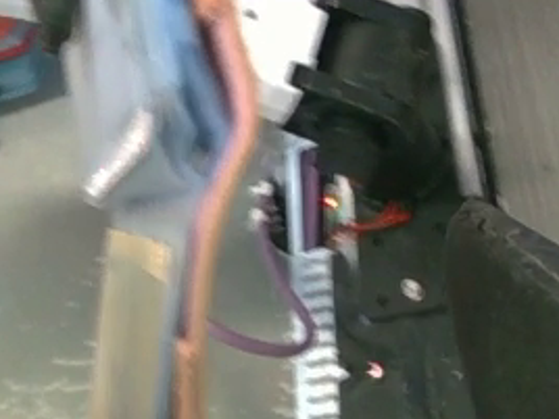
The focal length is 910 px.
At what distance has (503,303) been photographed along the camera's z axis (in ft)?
0.40

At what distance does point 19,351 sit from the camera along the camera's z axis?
67.6cm

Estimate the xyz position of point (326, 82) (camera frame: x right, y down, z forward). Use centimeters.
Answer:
(2.3, -6.5, 45.8)

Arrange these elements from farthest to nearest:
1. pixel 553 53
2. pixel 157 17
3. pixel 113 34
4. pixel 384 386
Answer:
pixel 553 53
pixel 384 386
pixel 113 34
pixel 157 17

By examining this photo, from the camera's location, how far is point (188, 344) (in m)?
0.11

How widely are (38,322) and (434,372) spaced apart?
12.14 inches

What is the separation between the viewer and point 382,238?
0.57 metres

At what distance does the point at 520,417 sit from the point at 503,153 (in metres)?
0.47

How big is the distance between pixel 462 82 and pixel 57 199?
1.102 ft

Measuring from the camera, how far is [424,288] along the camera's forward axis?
546mm

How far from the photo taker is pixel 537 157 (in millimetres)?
555

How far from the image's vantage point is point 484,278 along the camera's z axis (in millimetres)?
130

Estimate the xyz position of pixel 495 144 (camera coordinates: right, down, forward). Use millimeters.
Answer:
(133, -41, 571)

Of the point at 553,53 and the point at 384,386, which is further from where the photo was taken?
the point at 553,53

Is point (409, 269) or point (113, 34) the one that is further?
point (409, 269)

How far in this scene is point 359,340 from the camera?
55.3cm

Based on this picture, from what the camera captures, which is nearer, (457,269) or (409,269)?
(457,269)

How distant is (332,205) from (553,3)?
0.647ft

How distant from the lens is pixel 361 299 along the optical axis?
56.2 centimetres

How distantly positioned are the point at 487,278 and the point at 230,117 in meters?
0.05

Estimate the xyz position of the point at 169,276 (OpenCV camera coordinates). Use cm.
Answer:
(-1.3, 0.8, 11.1)

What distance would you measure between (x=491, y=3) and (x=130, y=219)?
53.7 cm

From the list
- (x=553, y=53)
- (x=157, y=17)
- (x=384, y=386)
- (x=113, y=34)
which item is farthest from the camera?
(x=553, y=53)
